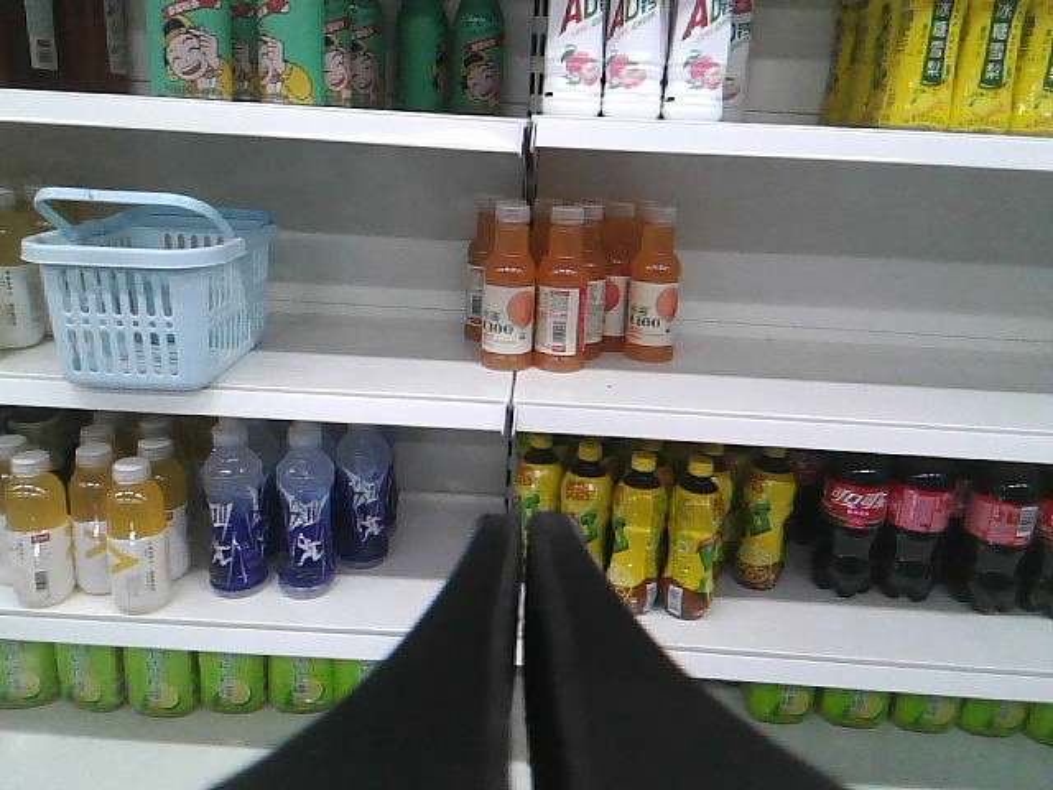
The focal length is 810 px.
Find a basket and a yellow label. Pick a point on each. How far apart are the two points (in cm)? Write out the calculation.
Basket: pixel (155, 287), depth ≈ 81.6 cm
Yellow label: pixel (981, 107), depth ≈ 86.1 cm
Gap in the image plane ≈ 86.8 cm
Depth gap = 86.1 - 81.6 = 4.5 cm
Straight-line distance = √(gap in the image plane² + depth gap²) = √(86.8² + 4.5²) = 86.9 cm
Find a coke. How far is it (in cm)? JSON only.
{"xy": [858, 481], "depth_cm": 105.0}
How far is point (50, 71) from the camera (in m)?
1.035
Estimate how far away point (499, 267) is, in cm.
96.6
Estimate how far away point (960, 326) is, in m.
1.198
